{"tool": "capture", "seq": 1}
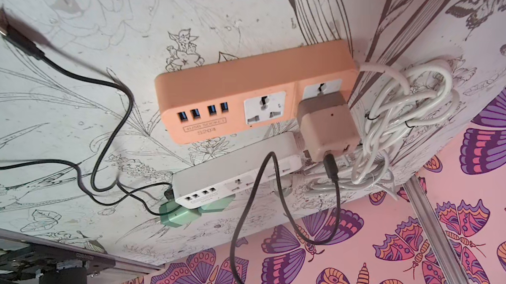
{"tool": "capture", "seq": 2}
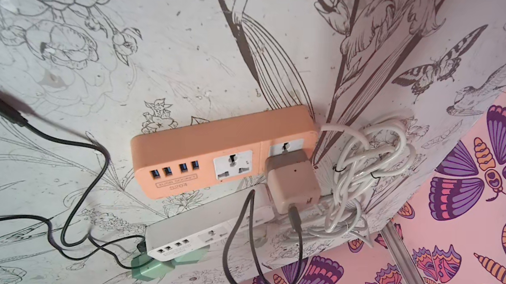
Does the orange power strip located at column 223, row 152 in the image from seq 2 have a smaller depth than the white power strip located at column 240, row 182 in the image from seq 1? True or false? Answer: True.
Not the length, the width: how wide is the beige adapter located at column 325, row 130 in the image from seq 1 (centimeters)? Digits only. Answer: 4.5
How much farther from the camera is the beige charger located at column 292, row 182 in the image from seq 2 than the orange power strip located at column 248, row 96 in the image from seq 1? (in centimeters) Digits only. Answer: 3.9
